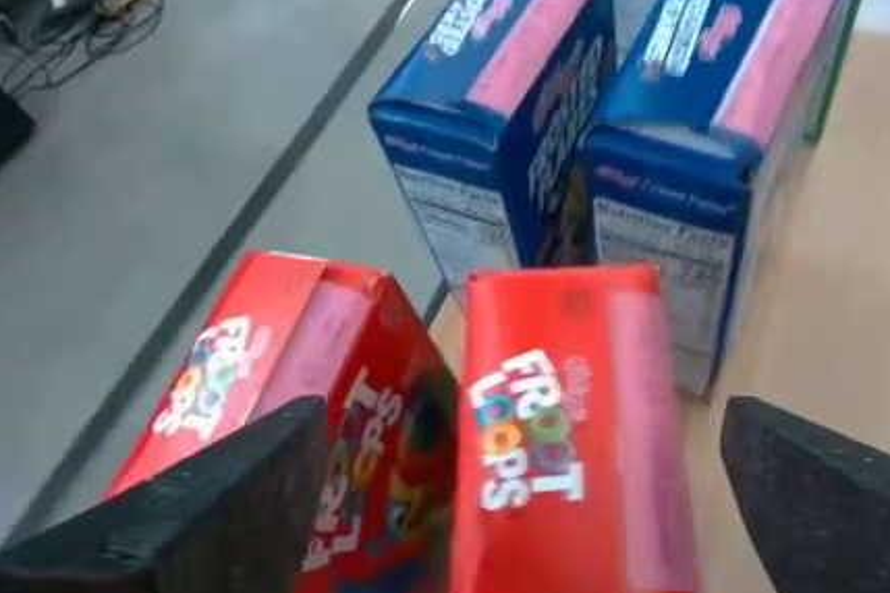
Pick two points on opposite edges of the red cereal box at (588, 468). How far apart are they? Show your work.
True span ≈ 3.5 cm
Opposite edges: (459, 468), (683, 468)
Span in the image = 683 - 459 = 224 px
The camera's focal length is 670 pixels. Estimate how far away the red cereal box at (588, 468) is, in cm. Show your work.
Depth = focal length × true span / span in the image = 670 × 3.5 / 224 = 10.5 cm
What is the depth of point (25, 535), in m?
1.432
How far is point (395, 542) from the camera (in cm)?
17.8
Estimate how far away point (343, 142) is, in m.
1.827
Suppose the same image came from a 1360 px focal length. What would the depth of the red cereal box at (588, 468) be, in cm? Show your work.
Depth = focal length × true span / span in the image = 1360 × 3.5 / 224 = 21.2 cm
